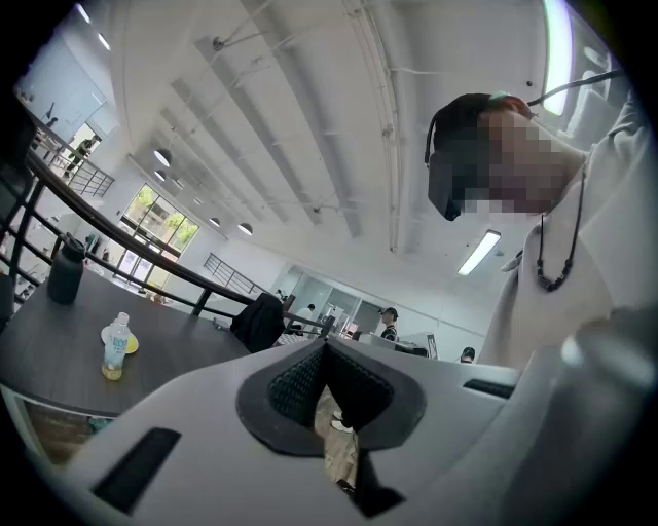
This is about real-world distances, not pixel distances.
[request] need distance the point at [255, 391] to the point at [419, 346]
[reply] I'd say 11.6 in.
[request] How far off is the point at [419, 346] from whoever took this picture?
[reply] The camera is 9.5 in from the point at [419, 346].
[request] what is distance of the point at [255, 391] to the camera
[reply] I'd say 2.1 in.
